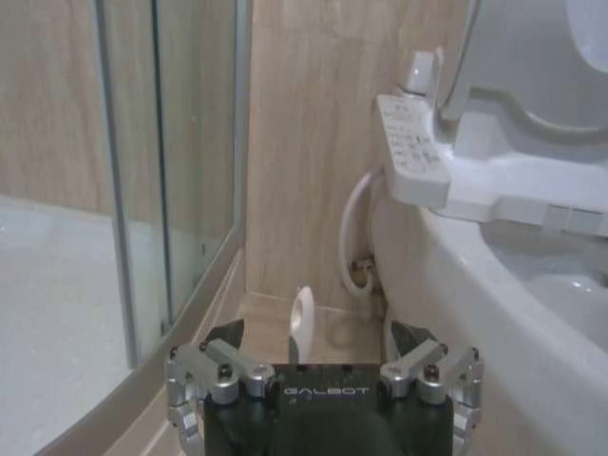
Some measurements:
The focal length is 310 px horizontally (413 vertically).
Q: What is the depth value of the spot at column 306, row 145?
A: The depth is 33.3 in.
Q: What is the depth value of the spot at column 59, row 75?
A: The depth is 32.7 in.
Q: What is the depth value of the spot at column 560, row 136?
A: The depth is 18.1 in.
Q: What is the depth value of the spot at column 420, row 122?
A: The depth is 19.6 in.
Q: What is the depth value of the spot at column 112, row 306?
A: The depth is 26.0 in.
Q: What is the depth value of the spot at column 507, row 158?
A: The depth is 19.3 in.
Q: In three-dimensional space, how far apart are the spot at column 507, row 158 and the spot at column 112, row 306?
A: The distance is about 31.0 in.
Q: Where along the depth axis is the spot at column 462, row 259, counting from the camera?
A: That's 15.2 in.
